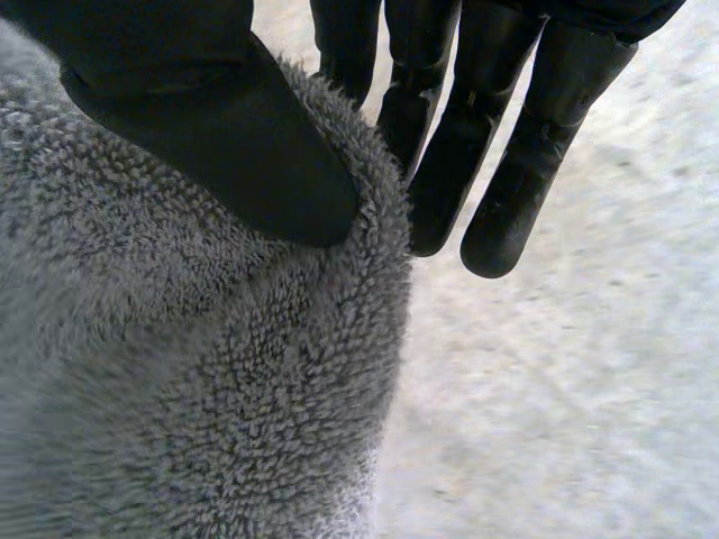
From this vantage point, how far off is point (452, 450)?
[A] 21.7 inches [B] 38.9 inches [C] 6.8 inches [D] 12.1 inches
A
Is it more than 50 inches from the camera to point (663, 182)?
[A] No [B] Yes
A
What's the distance to point (661, 392) from the camera position?
[A] 28.6 inches [B] 20.1 inches
B
So how far away from us is point (666, 47) in this picture?
[A] 5.6 inches [B] 10.8 inches [C] 21.1 inches
C
Estimate how far point (699, 126) lies from point (642, 195) in the physical scene.
[A] 10.1 inches [B] 15.8 inches [C] 4.2 inches [D] 6.5 inches
C
What's the z-distance of point (699, 126) from the camera?
[A] 12.9 inches [B] 33.1 inches [C] 20.7 inches [D] 53.0 inches
C
